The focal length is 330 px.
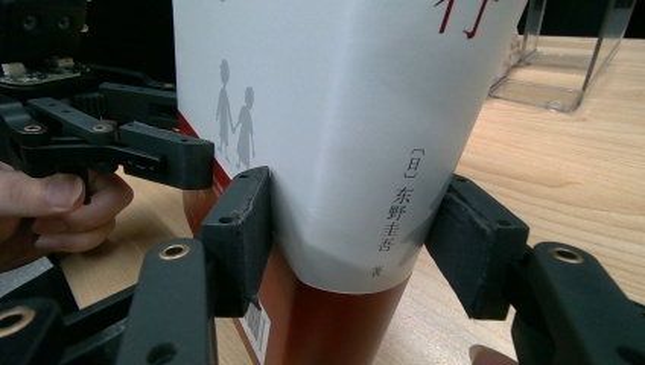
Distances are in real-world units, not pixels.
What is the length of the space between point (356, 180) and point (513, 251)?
1.50 inches

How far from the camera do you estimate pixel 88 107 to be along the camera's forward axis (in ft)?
0.610

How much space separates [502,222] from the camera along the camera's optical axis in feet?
0.238

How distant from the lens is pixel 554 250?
2.69 inches

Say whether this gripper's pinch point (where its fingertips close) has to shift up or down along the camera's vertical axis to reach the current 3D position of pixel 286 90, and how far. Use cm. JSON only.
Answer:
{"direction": "up", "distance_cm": 3.1}

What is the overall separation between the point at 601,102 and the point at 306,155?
1.133 feet

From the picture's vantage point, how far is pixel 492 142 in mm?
274

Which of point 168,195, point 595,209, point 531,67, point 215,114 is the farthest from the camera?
point 531,67

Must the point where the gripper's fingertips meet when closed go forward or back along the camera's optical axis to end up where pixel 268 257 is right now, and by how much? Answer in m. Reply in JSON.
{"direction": "back", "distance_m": 0.020}

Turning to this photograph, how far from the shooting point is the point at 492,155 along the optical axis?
0.854 ft

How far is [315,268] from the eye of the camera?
3.26 inches

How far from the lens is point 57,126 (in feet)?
0.499

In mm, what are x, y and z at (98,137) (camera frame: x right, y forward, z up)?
(-95, 140, 20)

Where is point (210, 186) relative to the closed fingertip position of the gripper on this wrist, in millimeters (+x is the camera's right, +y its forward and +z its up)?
(-61, 42, 7)

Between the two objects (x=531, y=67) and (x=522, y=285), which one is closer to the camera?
(x=522, y=285)

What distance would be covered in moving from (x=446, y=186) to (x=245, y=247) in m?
0.051

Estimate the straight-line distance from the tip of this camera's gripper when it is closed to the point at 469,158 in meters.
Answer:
0.187

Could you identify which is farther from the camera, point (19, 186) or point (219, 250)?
point (19, 186)

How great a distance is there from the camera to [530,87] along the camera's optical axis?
34.0 centimetres

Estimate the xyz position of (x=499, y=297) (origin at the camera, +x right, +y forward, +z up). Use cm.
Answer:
(4.1, 7.6, -2.6)

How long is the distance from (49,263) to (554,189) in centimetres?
35.5

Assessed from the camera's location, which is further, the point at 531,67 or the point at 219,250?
the point at 531,67

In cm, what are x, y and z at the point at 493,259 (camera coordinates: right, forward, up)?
(3.8, 7.3, -1.7)

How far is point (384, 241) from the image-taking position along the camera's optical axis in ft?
0.258

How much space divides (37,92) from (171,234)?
11.9cm

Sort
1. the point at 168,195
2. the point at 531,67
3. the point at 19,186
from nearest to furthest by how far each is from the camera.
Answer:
the point at 19,186
the point at 168,195
the point at 531,67

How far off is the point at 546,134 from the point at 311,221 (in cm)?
27.4
